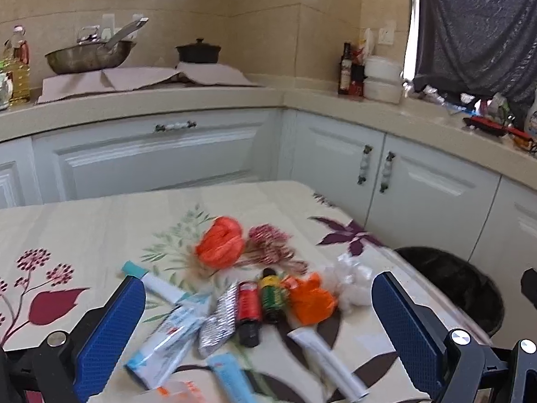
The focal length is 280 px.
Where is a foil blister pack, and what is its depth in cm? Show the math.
Pixel: (219, 321)
Endpoints: (210, 314), (235, 329)
Size in the image = √((235 − 210)² + (329 − 314)²) = 29 px
Actual size ≈ 2.7 cm
Distance = focal length × actual size / size in the image = 280 × 2.7 / 29 = 26.1 cm
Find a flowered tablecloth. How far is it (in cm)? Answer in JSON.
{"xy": [24, 240], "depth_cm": 32.9}
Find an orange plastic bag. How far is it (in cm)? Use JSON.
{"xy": [219, 243], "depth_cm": 31.3}
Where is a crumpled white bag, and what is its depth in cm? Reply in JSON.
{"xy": [350, 282], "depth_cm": 28.5}
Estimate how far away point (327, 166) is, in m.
0.887
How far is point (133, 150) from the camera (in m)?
0.689
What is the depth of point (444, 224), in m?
0.620
